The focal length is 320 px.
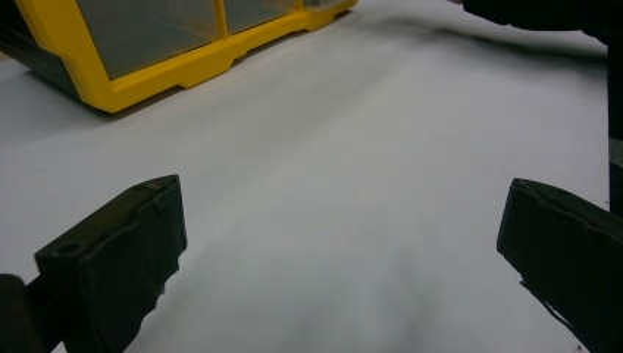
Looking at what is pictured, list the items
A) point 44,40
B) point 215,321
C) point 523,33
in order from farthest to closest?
point 523,33 > point 44,40 > point 215,321

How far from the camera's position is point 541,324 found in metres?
0.141

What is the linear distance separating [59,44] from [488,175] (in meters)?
0.282

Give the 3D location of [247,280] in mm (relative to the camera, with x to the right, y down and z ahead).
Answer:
(-30, 49, 151)

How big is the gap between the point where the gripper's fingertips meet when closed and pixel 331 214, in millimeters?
70

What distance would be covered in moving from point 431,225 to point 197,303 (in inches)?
5.02

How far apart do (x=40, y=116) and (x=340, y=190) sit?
0.236 m

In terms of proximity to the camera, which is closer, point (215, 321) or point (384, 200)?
point (215, 321)

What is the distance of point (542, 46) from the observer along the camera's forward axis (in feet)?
1.295

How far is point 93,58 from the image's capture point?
0.681 feet

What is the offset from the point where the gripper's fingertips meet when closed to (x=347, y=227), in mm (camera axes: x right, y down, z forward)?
(10, 20, 63)

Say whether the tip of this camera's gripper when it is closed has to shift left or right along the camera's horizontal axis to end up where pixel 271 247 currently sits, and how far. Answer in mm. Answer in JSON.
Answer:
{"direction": "left", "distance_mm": 30}

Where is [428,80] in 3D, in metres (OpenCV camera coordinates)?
(0.115, -0.095, 0.314)

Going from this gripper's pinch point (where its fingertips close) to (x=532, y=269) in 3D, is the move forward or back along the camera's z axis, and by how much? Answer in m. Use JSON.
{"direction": "back", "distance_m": 0.036}

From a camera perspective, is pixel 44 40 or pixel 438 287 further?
pixel 44 40

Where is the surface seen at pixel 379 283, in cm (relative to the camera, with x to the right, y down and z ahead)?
(3.2, 5.1, 15.2)

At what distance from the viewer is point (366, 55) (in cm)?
35.5

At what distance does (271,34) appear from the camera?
344mm

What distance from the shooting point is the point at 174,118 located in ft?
0.812

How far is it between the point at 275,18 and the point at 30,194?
0.280 metres

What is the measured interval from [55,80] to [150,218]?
9.69 inches

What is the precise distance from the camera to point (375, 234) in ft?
0.568

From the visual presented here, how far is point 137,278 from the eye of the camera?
0.233 ft

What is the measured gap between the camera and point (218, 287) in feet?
0.483

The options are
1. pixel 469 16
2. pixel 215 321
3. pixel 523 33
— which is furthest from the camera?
pixel 469 16

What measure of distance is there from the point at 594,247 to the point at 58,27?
0.260 m

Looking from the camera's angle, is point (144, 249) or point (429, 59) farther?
point (429, 59)
